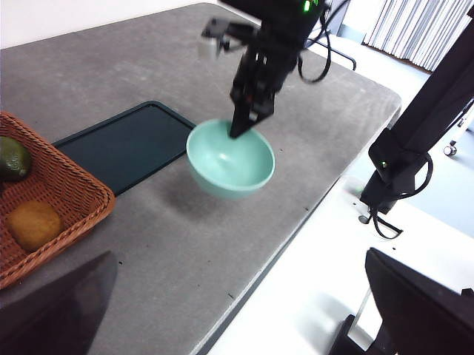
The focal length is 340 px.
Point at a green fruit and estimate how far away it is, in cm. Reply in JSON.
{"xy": [12, 158], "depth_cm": 48.5}
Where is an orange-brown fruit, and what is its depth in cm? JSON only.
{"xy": [34, 225], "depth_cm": 42.0}
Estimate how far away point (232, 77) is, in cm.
89.4
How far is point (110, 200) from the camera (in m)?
0.459
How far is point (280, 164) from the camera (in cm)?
68.1
